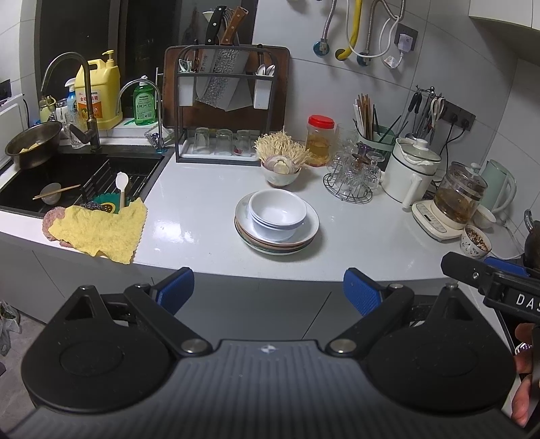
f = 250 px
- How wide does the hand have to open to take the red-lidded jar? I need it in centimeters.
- ~9.9 cm
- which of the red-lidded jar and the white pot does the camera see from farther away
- The red-lidded jar
